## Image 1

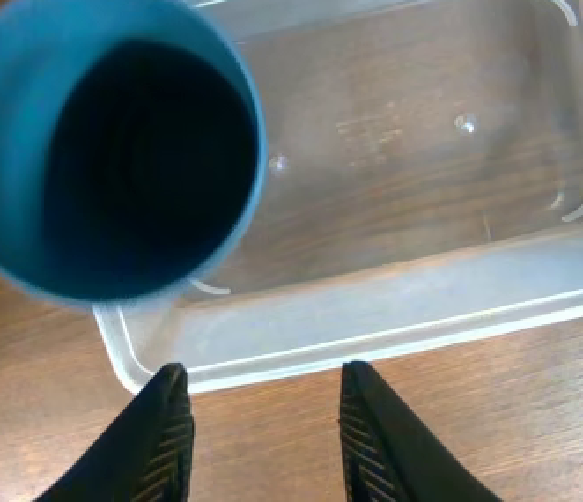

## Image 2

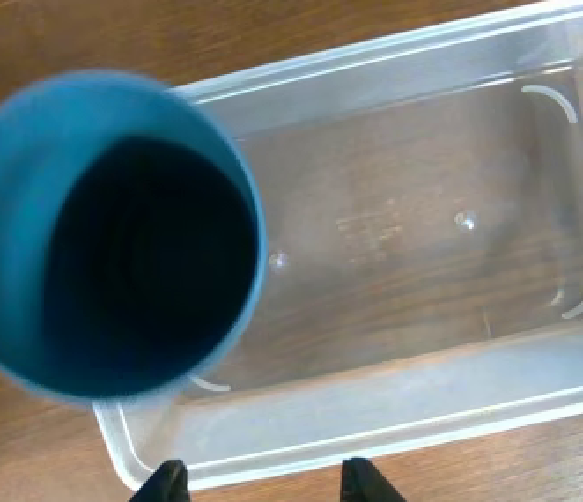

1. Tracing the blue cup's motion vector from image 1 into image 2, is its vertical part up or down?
down
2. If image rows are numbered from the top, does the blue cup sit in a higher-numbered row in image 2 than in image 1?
yes
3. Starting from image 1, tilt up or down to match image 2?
up
